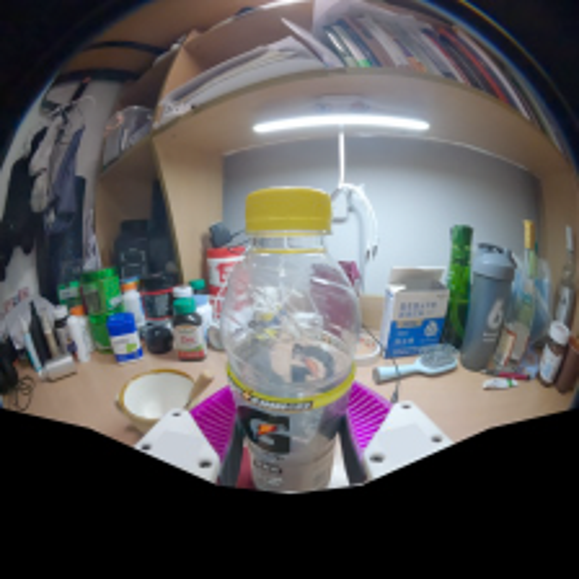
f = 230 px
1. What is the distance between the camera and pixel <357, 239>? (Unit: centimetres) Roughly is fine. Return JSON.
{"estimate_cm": 61}
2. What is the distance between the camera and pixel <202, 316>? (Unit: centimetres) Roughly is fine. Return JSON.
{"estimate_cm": 42}
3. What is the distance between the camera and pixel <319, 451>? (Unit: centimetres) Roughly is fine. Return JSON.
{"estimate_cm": 10}
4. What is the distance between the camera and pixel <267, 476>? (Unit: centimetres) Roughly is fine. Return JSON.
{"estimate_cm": 11}
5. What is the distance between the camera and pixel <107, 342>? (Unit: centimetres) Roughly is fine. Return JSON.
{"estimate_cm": 34}
